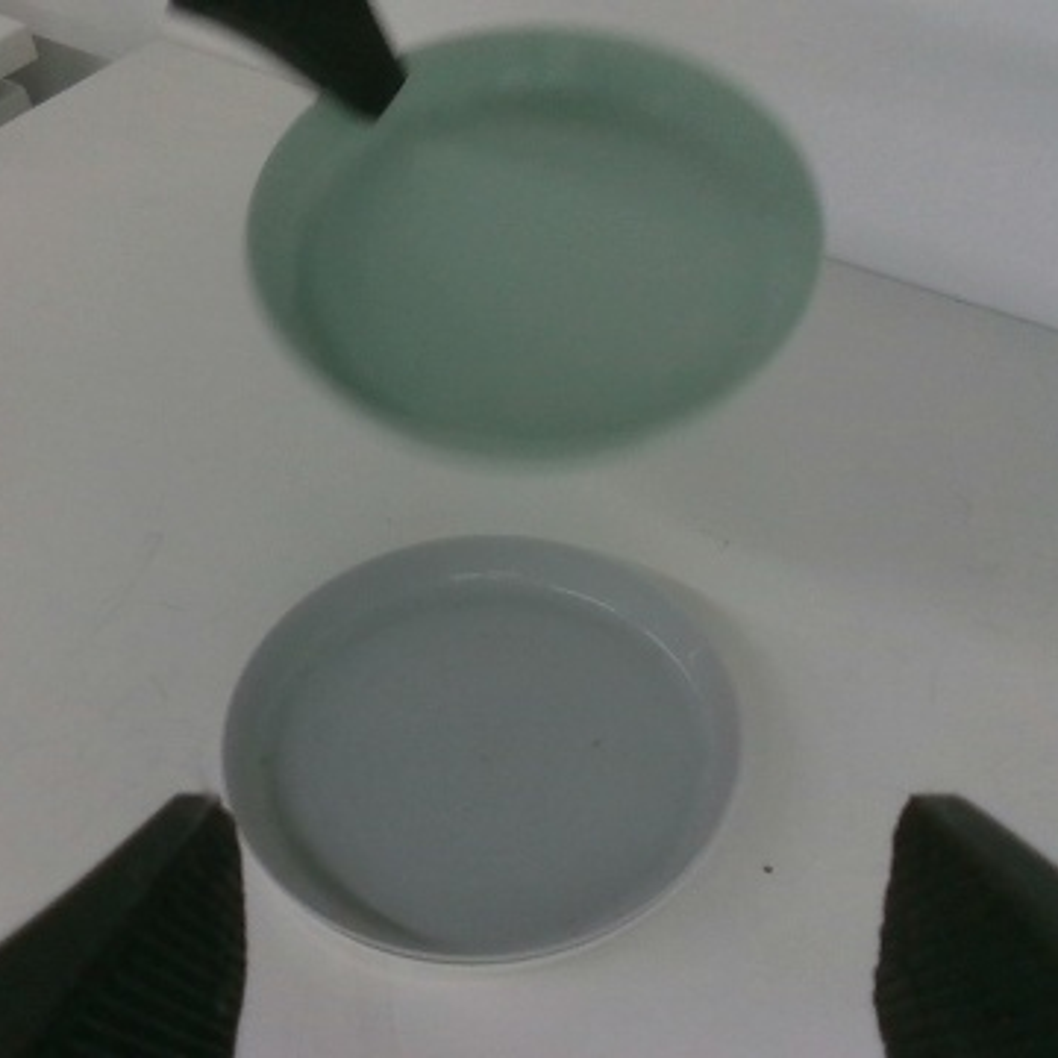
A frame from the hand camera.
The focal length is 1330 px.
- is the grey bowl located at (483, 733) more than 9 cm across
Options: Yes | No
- Yes
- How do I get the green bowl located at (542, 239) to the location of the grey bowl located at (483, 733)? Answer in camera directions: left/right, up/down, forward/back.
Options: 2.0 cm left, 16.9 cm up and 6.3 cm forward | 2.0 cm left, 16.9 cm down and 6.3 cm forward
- 2.0 cm left, 16.9 cm down and 6.3 cm forward
